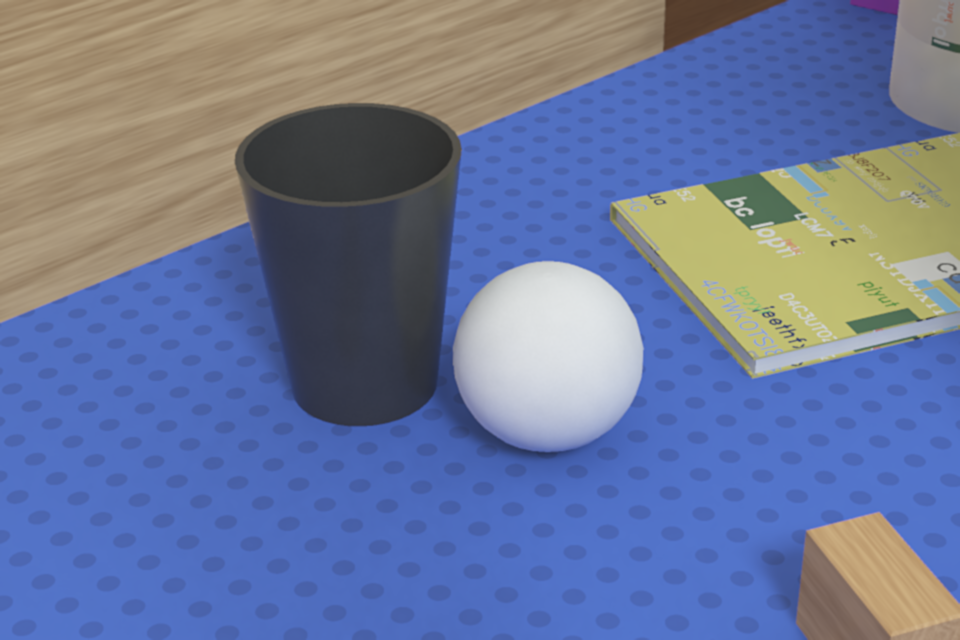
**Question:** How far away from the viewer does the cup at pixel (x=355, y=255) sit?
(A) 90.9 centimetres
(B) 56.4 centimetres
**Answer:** (B)

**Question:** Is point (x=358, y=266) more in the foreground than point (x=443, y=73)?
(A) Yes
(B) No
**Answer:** (A)

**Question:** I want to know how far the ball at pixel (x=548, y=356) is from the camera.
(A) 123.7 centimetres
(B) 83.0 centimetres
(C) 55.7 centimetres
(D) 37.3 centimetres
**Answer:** (C)

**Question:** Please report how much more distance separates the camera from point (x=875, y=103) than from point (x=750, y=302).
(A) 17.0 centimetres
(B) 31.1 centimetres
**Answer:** (A)

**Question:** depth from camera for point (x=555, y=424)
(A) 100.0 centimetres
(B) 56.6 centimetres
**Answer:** (B)

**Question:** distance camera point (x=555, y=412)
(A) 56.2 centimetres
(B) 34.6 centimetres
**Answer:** (A)

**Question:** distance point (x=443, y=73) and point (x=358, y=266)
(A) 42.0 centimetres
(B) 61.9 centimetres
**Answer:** (B)

